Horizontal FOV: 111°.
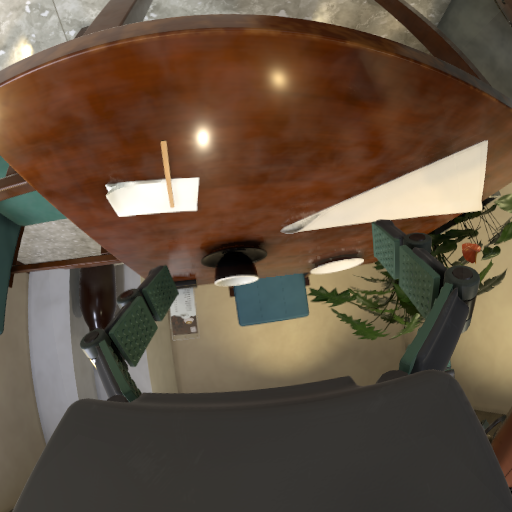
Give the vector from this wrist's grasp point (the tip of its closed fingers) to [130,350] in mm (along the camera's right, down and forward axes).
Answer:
(-72, 45, -52)

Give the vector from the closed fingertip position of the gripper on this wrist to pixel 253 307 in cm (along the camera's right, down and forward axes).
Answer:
(-2.4, 32.4, 148.3)

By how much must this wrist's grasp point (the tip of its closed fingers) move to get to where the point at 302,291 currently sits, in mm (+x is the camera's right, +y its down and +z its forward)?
(292, 226, 1503)

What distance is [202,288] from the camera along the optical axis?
12.431 feet

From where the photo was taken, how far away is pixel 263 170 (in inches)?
12.44

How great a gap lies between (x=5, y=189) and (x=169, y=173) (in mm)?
373

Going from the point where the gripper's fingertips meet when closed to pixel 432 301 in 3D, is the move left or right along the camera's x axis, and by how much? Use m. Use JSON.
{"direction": "right", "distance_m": 0.065}

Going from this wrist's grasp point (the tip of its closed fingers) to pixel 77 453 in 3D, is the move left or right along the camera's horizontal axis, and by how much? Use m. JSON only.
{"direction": "left", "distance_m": 0.045}

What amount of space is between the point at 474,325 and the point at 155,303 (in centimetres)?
370.4

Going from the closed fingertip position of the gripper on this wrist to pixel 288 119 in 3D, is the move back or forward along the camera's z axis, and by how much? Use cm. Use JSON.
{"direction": "forward", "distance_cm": 6.2}

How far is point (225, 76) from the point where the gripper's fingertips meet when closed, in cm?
14.7

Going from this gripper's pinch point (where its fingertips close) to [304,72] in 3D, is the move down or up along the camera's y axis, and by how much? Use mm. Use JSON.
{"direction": "up", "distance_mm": 152}

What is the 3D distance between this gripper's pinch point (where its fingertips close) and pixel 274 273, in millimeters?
790

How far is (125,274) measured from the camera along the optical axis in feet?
9.646

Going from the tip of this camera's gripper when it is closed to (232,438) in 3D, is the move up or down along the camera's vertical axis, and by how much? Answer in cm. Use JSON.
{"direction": "down", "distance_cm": 2.8}

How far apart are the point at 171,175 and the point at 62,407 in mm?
3275

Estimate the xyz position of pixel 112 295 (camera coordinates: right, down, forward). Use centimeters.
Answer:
(-157.4, 43.3, 257.9)

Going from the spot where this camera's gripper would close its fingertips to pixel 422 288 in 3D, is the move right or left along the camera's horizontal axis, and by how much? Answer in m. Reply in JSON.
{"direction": "right", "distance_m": 0.064}

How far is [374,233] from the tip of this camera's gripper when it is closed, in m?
0.070

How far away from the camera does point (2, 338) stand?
174.8 centimetres
